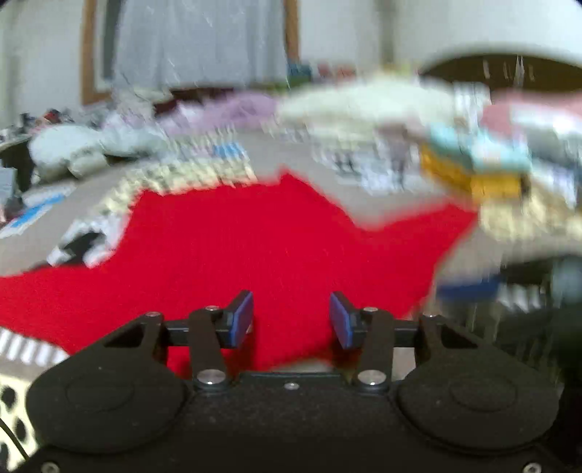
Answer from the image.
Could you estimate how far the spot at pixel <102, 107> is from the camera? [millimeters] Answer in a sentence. The spot at pixel <102, 107> has a depth from the camera of 1342 millimeters.
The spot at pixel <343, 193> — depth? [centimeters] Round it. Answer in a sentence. Relative to the camera, the spot at pixel <343, 193> sits at a depth of 44 centimeters.
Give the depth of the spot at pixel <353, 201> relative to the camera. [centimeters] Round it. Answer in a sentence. In this image, the depth of the spot at pixel <353, 201> is roughly 41 centimeters.
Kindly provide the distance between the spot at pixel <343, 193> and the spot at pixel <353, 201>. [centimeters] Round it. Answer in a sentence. The distance separating the spot at pixel <343, 193> and the spot at pixel <353, 201> is roughly 4 centimeters.
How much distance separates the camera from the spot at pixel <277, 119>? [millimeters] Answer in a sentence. The spot at pixel <277, 119> has a depth from the camera of 1211 millimeters.
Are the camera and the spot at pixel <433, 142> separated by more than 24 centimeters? Yes
